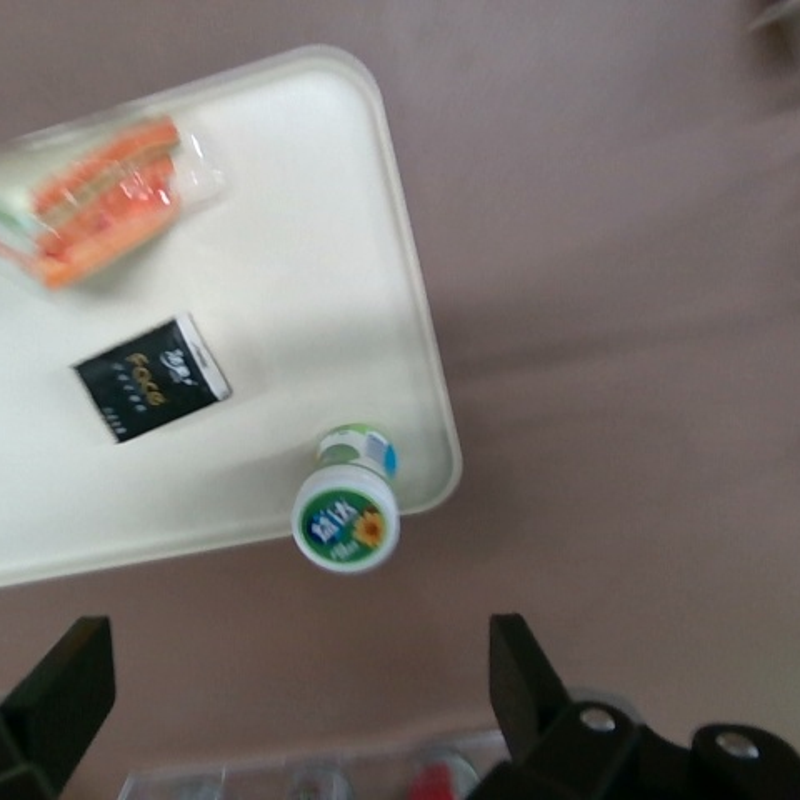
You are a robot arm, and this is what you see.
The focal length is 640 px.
Input: The small black packet at [160, 375] — real length in cm?
Output: 7.3 centimetres
Input: width check, the small black packet at [160, 375] vs 9 centimetres: is it wider
Answer yes or no.
Output: no
Input: Quick one: depth of the small black packet at [160, 375] in cm?
Output: 36.7 centimetres
